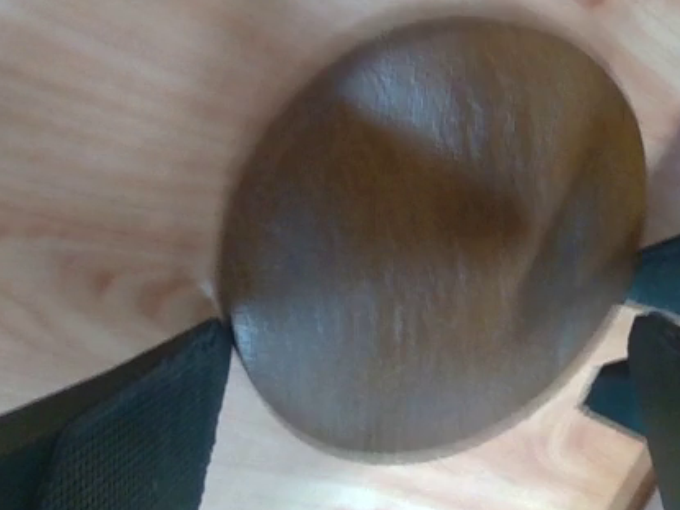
(1) distance from camera to point (40, 500)?
A. 16.0 centimetres B. 31.1 centimetres C. 8.3 centimetres D. 60.3 centimetres
Solution: C
(2) How far away does point (582, 289) sit from the point where this was shot?
A. 18.0 centimetres B. 11.0 centimetres
Solution: A
(3) What depth would a depth sensor at the camera report for point (677, 15)?
A. 11.8 centimetres B. 17.0 centimetres
Solution: B
(4) Camera-to-point (353, 56) range?
A. 50.9 centimetres B. 27.0 centimetres C. 14.3 centimetres D. 7.6 centimetres
Solution: C
(5) Need the camera-distance difference: point (469, 441) minus point (115, 374).
A. 12.7 centimetres B. 18.7 centimetres C. 5.9 centimetres D. 8.6 centimetres
Solution: D
(6) how about point (217, 23), is it farther than 30 centimetres from the camera
A. Yes B. No
Solution: B
(7) How distant is point (353, 56) from point (582, 289)?
A. 8.6 centimetres B. 3.5 centimetres C. 5.5 centimetres
Solution: A
